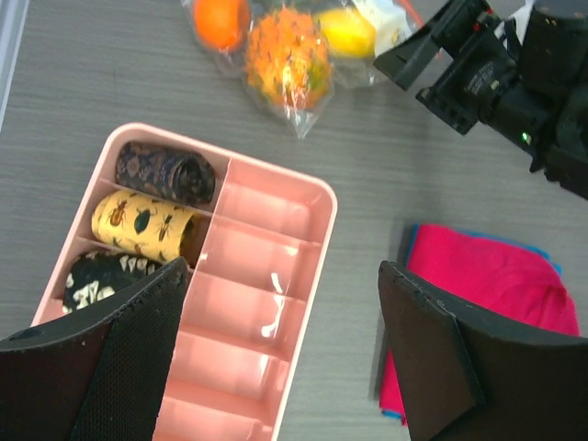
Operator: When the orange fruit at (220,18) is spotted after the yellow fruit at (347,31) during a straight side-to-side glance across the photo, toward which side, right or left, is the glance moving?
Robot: left
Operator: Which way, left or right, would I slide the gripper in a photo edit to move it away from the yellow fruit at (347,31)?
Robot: left
